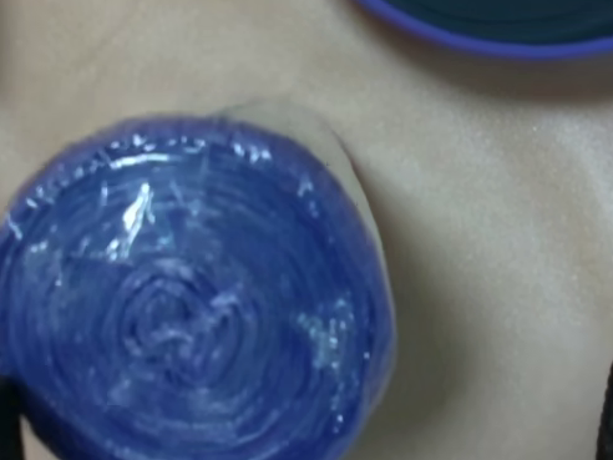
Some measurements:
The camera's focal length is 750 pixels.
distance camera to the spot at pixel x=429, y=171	219 millimeters
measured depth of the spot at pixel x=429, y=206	221 millimeters
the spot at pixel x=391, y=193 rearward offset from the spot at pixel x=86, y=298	112 millimeters
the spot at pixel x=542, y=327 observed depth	228 millimeters
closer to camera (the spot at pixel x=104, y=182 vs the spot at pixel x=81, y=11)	The spot at pixel x=104, y=182
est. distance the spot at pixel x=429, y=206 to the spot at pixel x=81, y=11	114 millimeters
